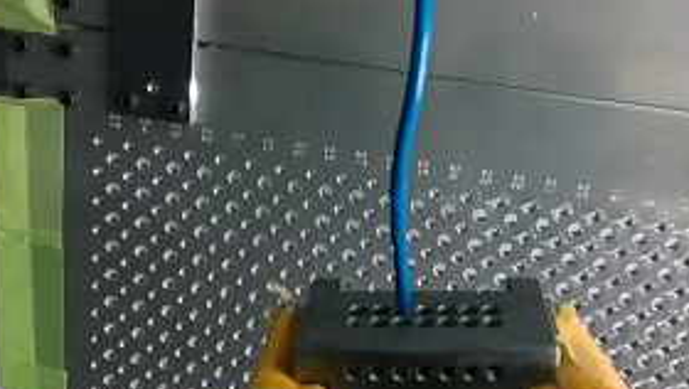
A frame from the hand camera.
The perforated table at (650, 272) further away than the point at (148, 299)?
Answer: Nope.
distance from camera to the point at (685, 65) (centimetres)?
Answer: It's about 41.9 cm away.
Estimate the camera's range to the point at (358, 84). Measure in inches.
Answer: Depth: 18.0 in.
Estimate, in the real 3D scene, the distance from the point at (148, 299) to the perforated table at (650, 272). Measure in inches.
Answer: Straight line: 13.1 in.
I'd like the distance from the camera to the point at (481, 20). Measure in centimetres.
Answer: 43.6 cm, roughly.
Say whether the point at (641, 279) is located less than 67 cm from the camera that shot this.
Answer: Yep.
